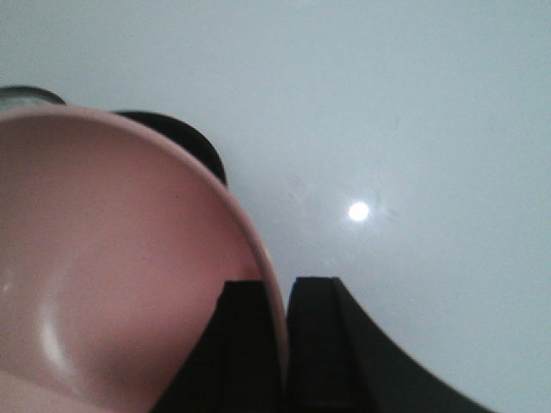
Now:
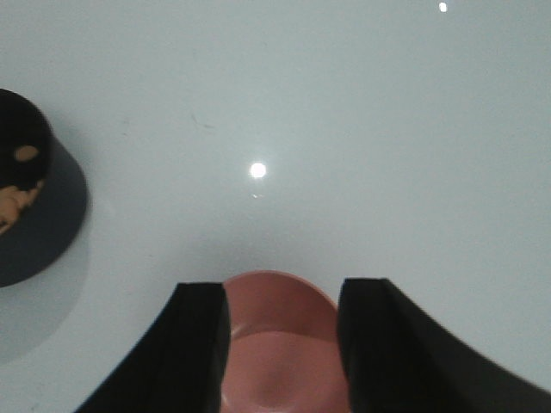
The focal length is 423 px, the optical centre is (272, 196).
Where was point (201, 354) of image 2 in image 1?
on the gripper
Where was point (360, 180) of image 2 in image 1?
out of view
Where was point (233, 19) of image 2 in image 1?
[448, 77]
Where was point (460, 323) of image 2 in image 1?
out of view
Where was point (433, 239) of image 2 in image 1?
out of view
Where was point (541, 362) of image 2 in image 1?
out of view
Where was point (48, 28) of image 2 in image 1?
[231, 46]
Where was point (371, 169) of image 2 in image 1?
out of view
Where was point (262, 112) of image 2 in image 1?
[471, 208]
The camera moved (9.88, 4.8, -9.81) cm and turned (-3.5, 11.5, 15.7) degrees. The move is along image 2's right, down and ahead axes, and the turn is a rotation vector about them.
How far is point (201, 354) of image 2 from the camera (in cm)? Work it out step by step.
In image 1: it moves with the camera, so can't triangulate
Depth ≈ 8.8 cm
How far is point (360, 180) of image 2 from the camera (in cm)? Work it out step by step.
In image 1: out of view, so can't triangulate
Depth ≈ 43.9 cm
